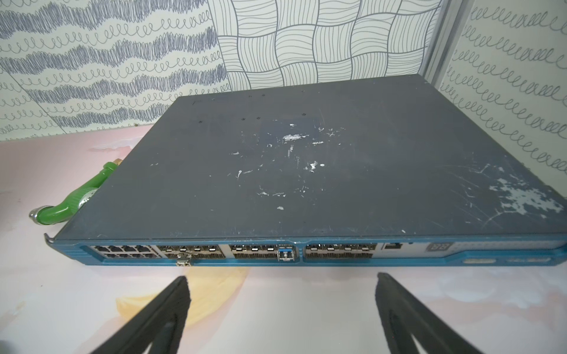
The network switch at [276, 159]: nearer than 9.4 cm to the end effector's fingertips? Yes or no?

no

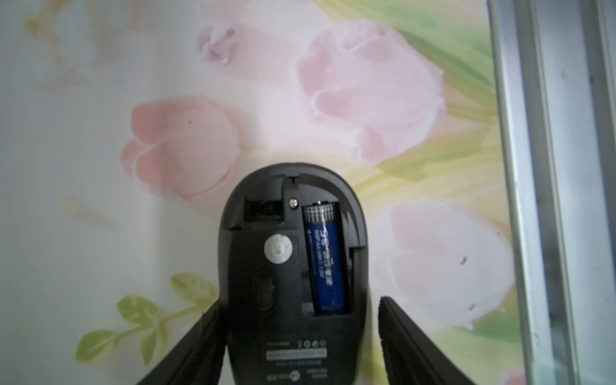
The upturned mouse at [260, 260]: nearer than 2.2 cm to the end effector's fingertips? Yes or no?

no

